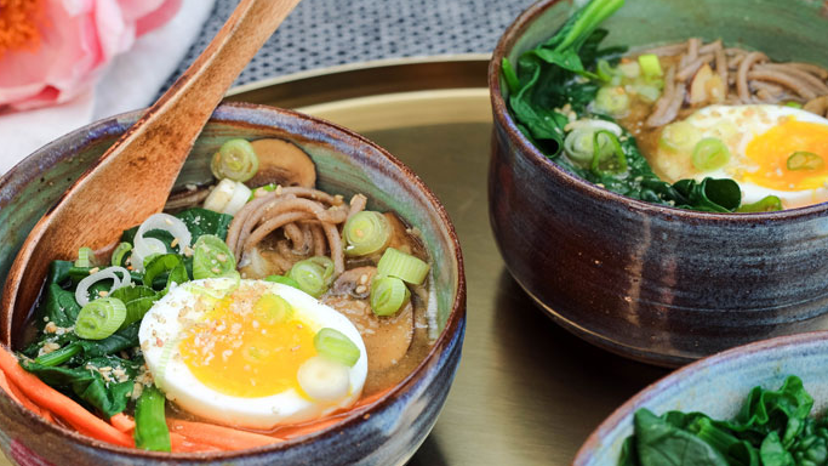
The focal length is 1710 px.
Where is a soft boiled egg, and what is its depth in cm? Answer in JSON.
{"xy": [249, 353], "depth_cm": 44.9}
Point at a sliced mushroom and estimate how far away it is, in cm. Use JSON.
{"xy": [370, 324], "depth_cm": 46.3}
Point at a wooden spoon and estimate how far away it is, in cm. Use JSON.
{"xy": [155, 138], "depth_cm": 47.8}
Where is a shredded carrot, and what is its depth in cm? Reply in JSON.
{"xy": [50, 395], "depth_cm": 42.5}
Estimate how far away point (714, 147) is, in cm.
50.2
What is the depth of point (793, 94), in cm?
52.6
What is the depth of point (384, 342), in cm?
45.8
